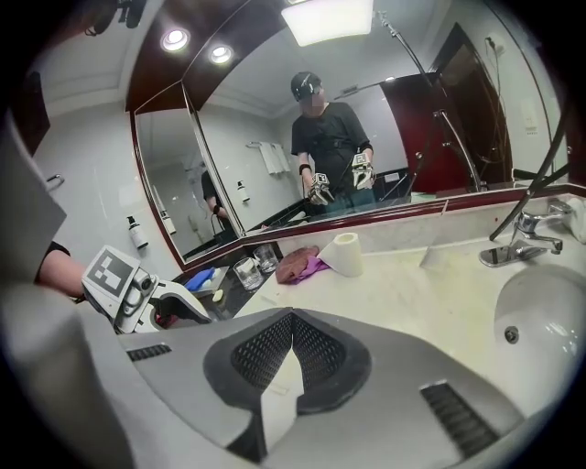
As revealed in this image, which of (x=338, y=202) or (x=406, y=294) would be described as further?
(x=338, y=202)

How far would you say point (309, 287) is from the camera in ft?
1.221

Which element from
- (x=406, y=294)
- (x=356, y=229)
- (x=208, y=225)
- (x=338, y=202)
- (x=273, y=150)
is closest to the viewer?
(x=406, y=294)

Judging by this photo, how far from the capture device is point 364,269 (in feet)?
1.146

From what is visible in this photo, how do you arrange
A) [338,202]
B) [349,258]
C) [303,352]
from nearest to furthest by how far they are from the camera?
[303,352] → [349,258] → [338,202]

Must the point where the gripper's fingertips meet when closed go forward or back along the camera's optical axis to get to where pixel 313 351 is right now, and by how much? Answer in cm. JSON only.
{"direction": "back", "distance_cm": 2.9}

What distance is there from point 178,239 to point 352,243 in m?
1.995

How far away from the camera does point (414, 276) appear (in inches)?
10.00

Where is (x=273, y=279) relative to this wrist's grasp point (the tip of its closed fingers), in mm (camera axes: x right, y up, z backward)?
(-66, -96, -368)

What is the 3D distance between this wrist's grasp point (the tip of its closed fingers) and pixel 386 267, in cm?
32.9

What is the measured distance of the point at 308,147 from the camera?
3.038ft

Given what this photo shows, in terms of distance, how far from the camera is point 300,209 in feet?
6.206

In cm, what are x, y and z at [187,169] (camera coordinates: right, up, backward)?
(-154.1, 98.6, -158.0)

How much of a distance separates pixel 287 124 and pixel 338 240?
1973 millimetres

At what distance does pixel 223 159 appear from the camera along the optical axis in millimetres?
945

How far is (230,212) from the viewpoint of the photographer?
970 mm

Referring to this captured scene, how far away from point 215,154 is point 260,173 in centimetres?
48.5

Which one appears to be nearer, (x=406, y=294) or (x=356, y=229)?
(x=406, y=294)

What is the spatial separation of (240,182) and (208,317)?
41.56 inches

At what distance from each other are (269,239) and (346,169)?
742mm

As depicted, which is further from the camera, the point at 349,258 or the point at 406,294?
the point at 349,258

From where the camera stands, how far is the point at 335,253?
0.356 metres

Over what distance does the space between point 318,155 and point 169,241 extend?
110.3 centimetres

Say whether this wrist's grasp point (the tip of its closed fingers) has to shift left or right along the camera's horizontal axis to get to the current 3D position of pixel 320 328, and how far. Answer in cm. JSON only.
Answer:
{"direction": "right", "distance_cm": 2.4}

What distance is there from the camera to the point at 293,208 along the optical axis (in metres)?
1.739

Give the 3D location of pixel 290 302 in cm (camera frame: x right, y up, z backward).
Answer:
(-0.8, -17.0, -34.2)

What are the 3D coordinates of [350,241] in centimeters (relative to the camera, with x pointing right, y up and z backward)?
(13.3, -0.8, -31.2)
